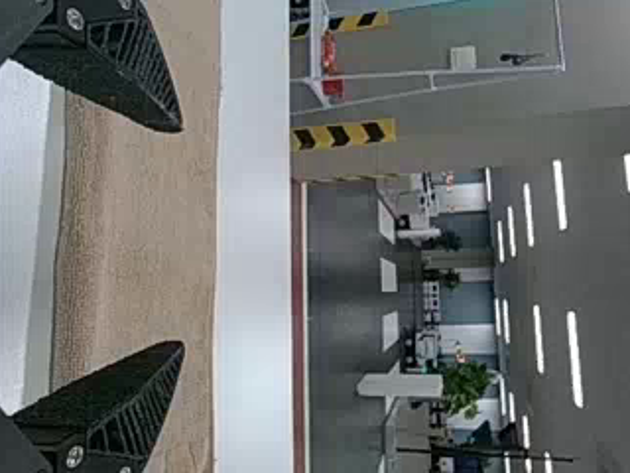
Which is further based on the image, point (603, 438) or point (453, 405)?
point (453, 405)

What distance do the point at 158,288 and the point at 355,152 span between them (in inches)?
87.42

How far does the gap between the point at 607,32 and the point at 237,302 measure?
2.293m

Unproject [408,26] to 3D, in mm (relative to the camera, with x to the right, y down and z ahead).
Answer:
(497, -1111, 2217)

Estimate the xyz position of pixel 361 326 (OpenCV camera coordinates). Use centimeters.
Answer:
(55.1, 105.4, 500.7)

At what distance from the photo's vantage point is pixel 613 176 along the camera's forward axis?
397.3 centimetres

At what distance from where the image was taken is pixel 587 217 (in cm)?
476.8

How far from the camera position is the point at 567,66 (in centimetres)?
193.2

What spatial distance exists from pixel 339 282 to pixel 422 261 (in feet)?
21.668

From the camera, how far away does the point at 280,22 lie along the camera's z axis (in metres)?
0.631

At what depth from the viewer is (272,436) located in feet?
1.759

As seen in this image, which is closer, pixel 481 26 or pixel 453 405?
pixel 481 26

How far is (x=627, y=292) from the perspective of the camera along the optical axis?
3.757m

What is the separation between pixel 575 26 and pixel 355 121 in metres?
1.158

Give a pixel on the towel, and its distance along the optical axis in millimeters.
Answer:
(138, 237), 306 millimeters

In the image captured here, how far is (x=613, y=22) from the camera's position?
1893 millimetres

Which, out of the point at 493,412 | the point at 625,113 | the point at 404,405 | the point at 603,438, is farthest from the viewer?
the point at 493,412

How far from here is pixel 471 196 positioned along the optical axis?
9.838m
